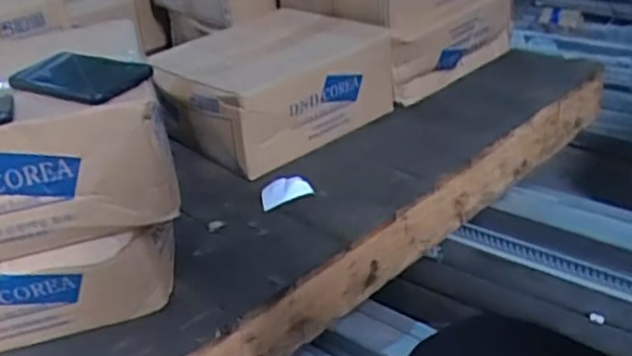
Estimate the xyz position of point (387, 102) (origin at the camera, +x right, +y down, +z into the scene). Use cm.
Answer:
(12.4, -13.2, 115.6)

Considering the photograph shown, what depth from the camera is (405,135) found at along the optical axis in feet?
3.605

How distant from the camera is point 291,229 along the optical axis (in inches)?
33.42

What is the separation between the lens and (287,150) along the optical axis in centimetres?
99.7

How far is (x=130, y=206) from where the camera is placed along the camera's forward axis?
648 millimetres

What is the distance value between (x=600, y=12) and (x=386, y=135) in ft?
4.387

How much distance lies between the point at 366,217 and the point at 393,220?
3.6cm

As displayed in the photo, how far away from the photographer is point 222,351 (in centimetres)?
70.2

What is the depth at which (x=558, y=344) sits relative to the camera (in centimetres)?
39.2

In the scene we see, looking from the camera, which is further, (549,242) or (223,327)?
(549,242)

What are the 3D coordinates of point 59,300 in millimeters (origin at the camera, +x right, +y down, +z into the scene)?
(-270, 129, 681)

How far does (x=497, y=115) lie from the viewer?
1159 mm

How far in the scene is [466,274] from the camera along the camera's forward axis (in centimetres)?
93.6

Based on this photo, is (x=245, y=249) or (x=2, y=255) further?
(x=245, y=249)

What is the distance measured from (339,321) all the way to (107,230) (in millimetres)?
333

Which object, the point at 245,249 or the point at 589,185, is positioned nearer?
the point at 245,249

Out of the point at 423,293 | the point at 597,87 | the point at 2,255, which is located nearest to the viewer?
the point at 2,255

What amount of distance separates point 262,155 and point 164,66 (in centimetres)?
25.3

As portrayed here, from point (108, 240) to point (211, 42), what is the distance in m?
0.548

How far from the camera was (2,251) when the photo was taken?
0.633 metres

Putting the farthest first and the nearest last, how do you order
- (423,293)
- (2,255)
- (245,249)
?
1. (423,293)
2. (245,249)
3. (2,255)

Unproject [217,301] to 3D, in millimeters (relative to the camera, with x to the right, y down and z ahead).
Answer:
(-111, 139, 737)

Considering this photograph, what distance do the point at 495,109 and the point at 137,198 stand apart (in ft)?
2.412
